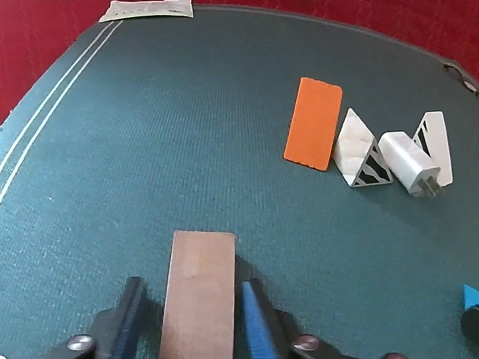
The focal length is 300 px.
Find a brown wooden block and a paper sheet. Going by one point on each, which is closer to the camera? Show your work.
Brown wooden block: pixel (201, 299), depth ≈ 11.3 cm
Paper sheet: pixel (149, 7), depth ≈ 41.2 cm
Compare the depths: 11.3 < 41.2
Closer: brown wooden block
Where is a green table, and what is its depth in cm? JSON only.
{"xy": [147, 157], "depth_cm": 18.6}
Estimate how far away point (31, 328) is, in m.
0.114
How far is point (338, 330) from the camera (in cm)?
11.7
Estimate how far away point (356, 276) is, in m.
0.135
